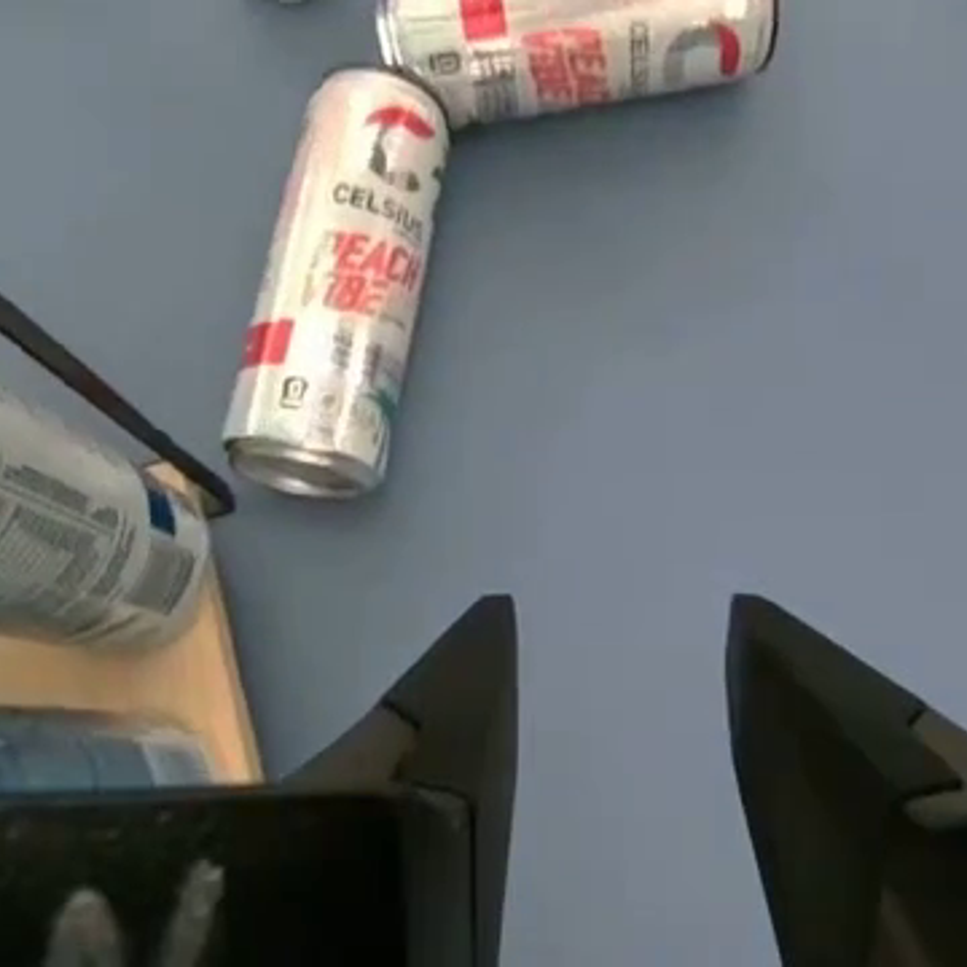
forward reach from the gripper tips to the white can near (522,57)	27.5 cm.
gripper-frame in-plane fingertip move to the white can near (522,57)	Left by 2.1 cm and up by 9.3 cm.
